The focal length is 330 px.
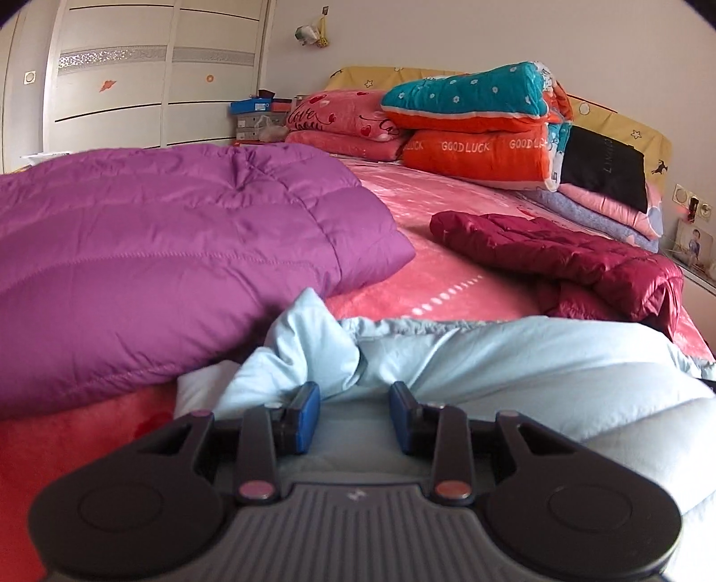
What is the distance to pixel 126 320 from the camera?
12.1cm

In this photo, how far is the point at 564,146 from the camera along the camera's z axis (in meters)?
0.914

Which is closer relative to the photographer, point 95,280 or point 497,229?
point 95,280

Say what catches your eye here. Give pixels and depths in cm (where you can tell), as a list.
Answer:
- white wardrobe (134, 76): 121.5 cm
- pale blue padded garment (515, 358)
- pink bed (448, 269): 36.1 cm

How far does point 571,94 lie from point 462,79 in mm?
691

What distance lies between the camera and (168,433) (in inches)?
3.04

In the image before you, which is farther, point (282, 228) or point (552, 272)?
point (552, 272)

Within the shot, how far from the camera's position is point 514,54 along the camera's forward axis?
3.641 feet

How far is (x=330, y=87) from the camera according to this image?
5.348 feet

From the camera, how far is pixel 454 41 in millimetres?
1232

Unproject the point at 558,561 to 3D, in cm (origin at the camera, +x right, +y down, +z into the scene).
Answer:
(3.2, 4.0, 3.6)

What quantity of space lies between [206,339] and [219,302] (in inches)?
0.74

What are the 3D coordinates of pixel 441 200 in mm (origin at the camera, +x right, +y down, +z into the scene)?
(178, -248, 688)

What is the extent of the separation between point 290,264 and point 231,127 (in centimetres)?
239.9

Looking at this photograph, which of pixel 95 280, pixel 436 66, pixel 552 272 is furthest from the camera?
pixel 436 66

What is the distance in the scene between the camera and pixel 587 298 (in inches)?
10.25

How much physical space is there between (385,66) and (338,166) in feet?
5.735

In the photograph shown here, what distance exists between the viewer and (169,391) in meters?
0.157
